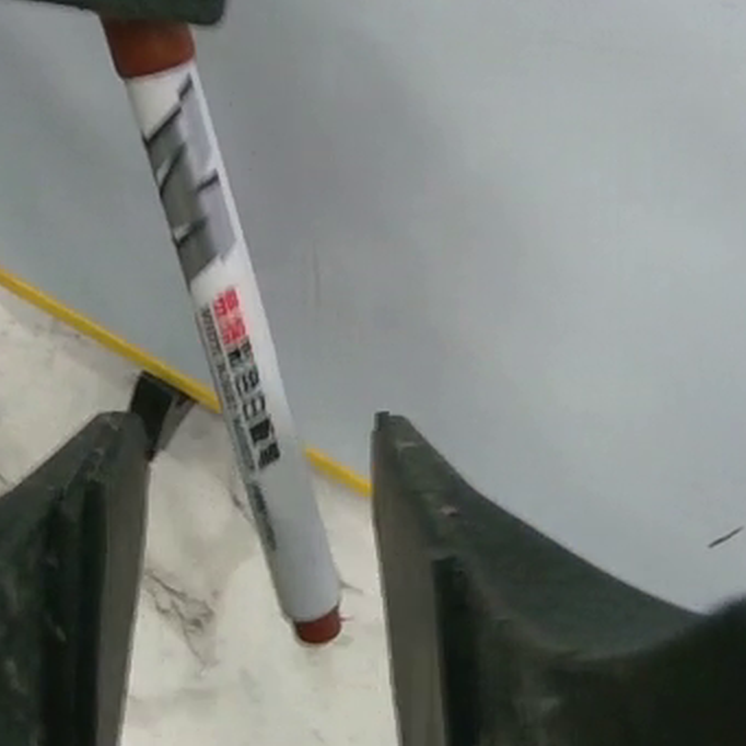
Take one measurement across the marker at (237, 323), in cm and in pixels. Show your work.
True span ≈ 1.0 cm
Opposite edges: (199, 335), (266, 315)
Span in the image = √((266 − 199)² + (335 − 315)²) = 70 px
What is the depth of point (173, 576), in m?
0.313
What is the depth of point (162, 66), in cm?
12.1
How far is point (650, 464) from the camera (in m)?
0.240
